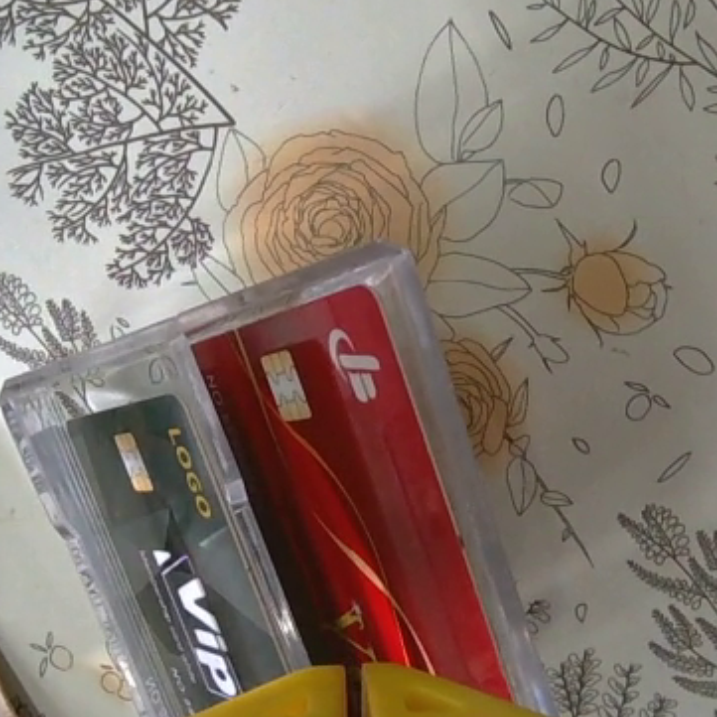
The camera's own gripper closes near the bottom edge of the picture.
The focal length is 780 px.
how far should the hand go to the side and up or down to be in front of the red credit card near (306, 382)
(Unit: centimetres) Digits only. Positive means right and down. (-0.6, -3.2)
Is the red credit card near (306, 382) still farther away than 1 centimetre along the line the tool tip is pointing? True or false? True
